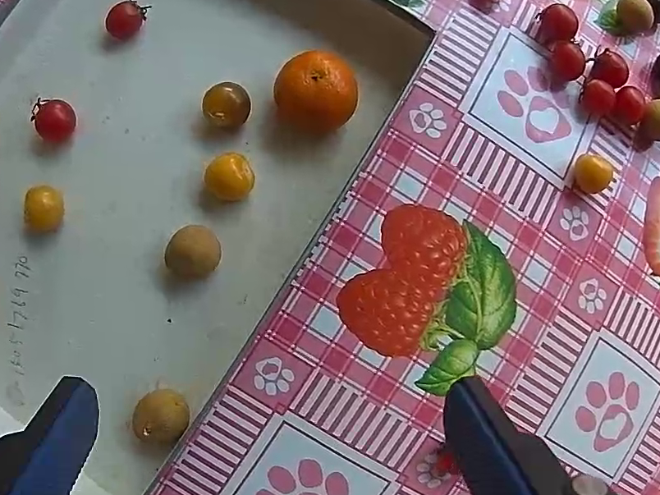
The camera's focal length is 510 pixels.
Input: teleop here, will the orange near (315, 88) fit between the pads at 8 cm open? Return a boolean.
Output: True
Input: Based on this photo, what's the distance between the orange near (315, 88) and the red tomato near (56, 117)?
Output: Roughly 13.0 cm
